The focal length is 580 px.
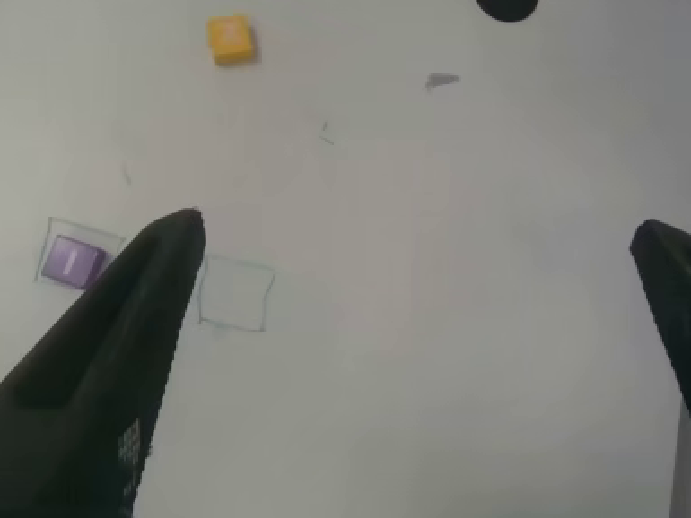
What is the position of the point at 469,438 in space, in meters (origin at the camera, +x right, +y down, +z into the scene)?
(0.093, 0.134, 0.431)

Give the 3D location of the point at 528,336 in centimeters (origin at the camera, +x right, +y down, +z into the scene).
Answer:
(14.3, 6.0, 44.8)

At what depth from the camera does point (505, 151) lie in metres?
0.468

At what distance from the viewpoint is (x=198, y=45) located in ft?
1.474

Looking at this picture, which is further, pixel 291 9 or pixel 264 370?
pixel 291 9

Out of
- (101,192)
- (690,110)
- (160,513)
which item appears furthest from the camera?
(690,110)

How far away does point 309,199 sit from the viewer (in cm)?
44.3

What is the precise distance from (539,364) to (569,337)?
34mm

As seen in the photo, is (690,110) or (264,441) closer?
(264,441)

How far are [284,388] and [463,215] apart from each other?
0.622 ft

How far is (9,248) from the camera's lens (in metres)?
0.413

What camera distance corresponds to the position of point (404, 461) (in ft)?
1.389

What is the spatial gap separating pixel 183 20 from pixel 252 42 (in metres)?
0.059

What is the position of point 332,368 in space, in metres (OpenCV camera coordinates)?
(-0.009, 0.080, 0.427)

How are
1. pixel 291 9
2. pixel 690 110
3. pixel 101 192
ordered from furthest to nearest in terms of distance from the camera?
pixel 690 110, pixel 291 9, pixel 101 192

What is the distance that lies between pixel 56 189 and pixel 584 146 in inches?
16.16

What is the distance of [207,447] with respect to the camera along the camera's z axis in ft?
1.345

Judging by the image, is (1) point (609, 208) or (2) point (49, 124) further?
(1) point (609, 208)

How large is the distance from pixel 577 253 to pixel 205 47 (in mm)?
334

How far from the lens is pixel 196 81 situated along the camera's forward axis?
44.6 cm

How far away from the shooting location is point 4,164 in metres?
0.421

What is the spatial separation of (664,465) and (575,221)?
205 millimetres

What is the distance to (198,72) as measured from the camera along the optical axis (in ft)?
1.466
